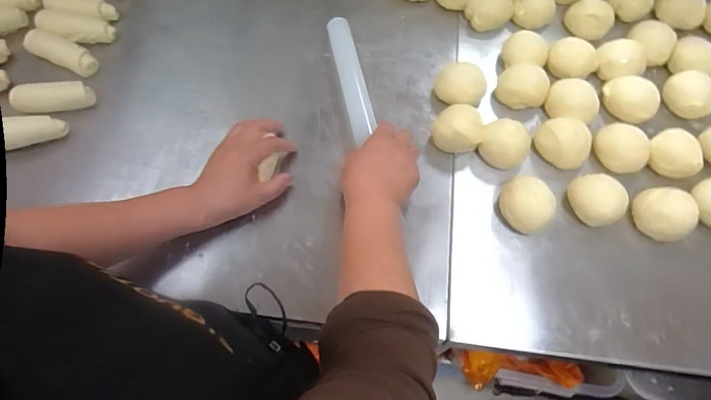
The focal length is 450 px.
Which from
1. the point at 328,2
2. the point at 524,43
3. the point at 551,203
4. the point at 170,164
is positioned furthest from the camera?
the point at 328,2

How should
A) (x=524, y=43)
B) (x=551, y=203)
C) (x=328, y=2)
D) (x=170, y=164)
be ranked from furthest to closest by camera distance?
(x=328, y=2) → (x=524, y=43) → (x=170, y=164) → (x=551, y=203)

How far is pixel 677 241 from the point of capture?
54.6 centimetres

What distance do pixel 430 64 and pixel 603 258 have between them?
33.7 centimetres

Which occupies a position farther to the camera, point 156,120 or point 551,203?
point 156,120

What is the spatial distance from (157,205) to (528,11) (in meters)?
0.58

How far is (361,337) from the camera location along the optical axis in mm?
327

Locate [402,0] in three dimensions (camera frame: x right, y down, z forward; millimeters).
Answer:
(71, -306, 697)

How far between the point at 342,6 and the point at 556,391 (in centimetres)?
70.7

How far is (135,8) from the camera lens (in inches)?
26.94

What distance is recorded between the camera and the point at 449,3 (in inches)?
26.99

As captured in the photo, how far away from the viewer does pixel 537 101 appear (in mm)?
606

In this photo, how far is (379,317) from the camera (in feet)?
1.08

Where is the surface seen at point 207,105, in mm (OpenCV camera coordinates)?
(-198, -127, 607)

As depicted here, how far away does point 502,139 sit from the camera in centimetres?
55.1

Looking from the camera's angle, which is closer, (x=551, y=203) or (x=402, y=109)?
(x=551, y=203)

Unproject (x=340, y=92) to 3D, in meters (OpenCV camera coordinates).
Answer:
(-0.020, -0.145, 0.615)

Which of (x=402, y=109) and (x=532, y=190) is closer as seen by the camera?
(x=532, y=190)

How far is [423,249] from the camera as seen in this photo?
556 mm

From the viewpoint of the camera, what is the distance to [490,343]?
1.589ft

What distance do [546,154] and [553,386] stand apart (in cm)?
41.1

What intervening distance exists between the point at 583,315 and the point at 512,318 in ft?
0.26

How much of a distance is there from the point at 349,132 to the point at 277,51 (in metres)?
0.17
